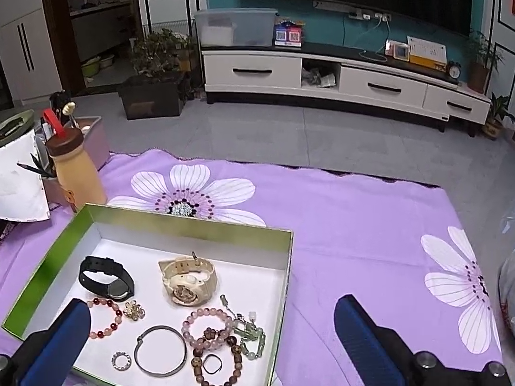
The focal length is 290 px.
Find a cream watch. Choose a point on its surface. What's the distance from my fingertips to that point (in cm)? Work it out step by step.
Where the fingertips would meet: pixel (216, 296), depth ≈ 12.9 cm
Cream watch: pixel (188, 279), depth ≈ 31.6 cm
Forward = object depth - fingertip depth = 31.6 - 12.9 = 18.7 cm
Right of the fingertips ≈ -2.9 cm
Down from the fingertips ≈ 3.4 cm
Total distance = sqrt(forward^2 + right^2 + down^2) = sqrt(18.7^2 + (-2.9)^2 + 3.4^2) = 19.2 cm
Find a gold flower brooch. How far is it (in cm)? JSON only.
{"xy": [134, 310], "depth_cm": 32.5}
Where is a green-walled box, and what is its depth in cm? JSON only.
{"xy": [171, 221], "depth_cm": 35.4}
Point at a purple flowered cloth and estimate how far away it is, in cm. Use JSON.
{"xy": [362, 211], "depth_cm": 43.3}
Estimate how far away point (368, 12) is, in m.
1.379
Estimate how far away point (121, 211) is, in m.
0.366
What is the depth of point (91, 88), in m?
2.457
